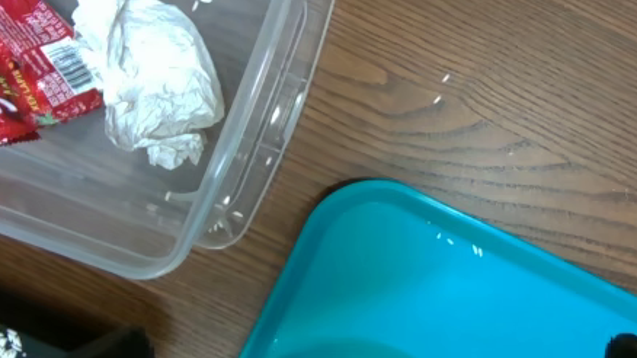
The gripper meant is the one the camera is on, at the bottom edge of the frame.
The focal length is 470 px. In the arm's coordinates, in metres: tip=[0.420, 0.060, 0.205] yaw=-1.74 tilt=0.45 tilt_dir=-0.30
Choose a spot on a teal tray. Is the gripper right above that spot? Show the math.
Teal tray: at (422, 304)
Going straight down, the gripper lands at: (357, 233)
Gap right in the picture ~ 0.042 m
Gap up in the picture ~ -0.047 m
Picture right, in the arm's axes = (cos(yaw), sin(yaw)) = (cos(-1.74), sin(-1.74)) = (-0.168, -0.986)
Picture up, in the arm's axes = (-sin(yaw), cos(yaw)) = (0.986, -0.168)
Move = gap right * picture right + gap up * picture up = 0.042 * (-0.168, -0.986) + (-0.047) * (0.986, -0.168) = (-0.053, -0.034) m
New position = tip + move = (0.420, 0.060) + (-0.053, -0.034) = (0.367, 0.026) m
Length of the move = sqrt((-0.053)**2 + (-0.034)**2) = 0.063 m
Lined up (within 0.02 m)? 0.063 >= 0.02, so no
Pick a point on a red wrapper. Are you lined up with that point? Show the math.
Red wrapper: at (10, 37)
Going straight down, the gripper lands at: (357, 233)
Gap right in the picture ~ -0.190 m
Gap up in the picture ~ 0.109 m
Picture right, in the arm's axes = (cos(yaw), sin(yaw)) = (cos(-1.74), sin(-1.74)) = (-0.168, -0.986)
Picture up, in the arm's axes = (-sin(yaw), cos(yaw)) = (0.986, -0.168)
Move = gap right * picture right + gap up * picture up = -0.190 * (-0.168, -0.986) + 0.109 * (0.986, -0.168) = (0.139, 0.169) m
New position = tip + move = (0.420, 0.060) + (0.139, 0.169) = (0.559, 0.229) m
Length of the move = sqrt(0.139**2 + 0.169**2) = 0.219 m
Lined up (within 0.02 m)? 0.219 >= 0.02, so no
